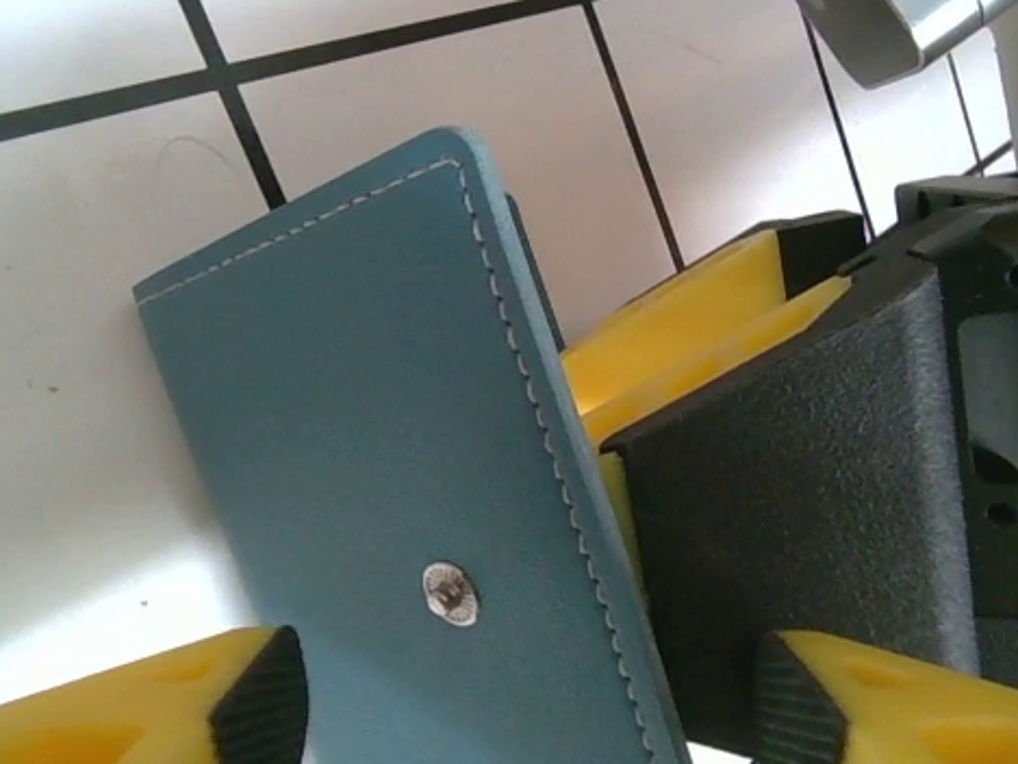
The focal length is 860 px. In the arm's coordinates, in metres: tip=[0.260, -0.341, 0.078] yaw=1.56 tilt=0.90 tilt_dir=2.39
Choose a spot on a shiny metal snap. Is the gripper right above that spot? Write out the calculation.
Shiny metal snap: at (450, 595)
Spot straight below the gripper: (260, 602)
Offset right in the image ≈ -0.004 m
Offset up in the image ≈ 0.007 m
Image right, in the arm's axes = (cos(yaw), sin(yaw)) = (cos(1.56), sin(1.56)) = (0.011, 1.000)
Image up, in the arm's axes = (-sin(yaw), cos(yaw)) = (-1.000, 0.011)
Move = offset right × image right + offset up × image up = -0.004 × (0.011, 1.000) + 0.007 × (-1.000, 0.011) = (-0.007, -0.004) m
Target = tip + move = (0.260, -0.341) + (-0.007, -0.004) = (0.253, -0.345) m
Distance to move = √((-0.007)² + (-0.004)²) = 0.008 m
Lined up (within 0.02 m)? 0.008 < 0.02, so yes
